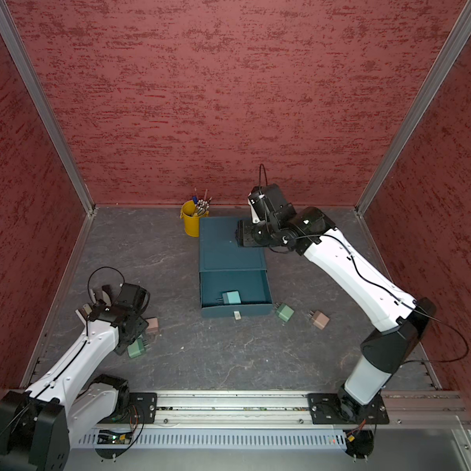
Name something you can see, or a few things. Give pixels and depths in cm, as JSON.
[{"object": "pens in bucket", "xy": [203, 205], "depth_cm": 100.4}]
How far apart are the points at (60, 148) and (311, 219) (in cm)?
91.9
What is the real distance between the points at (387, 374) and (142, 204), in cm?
104.5
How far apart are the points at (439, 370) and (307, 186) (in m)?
0.75
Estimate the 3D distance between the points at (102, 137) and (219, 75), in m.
0.47
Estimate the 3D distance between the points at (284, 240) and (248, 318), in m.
0.48
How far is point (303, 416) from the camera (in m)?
0.75
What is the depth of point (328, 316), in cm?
90.1
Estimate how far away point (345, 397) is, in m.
0.67
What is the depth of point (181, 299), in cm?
95.9
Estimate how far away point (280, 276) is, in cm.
102.2
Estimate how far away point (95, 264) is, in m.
1.05
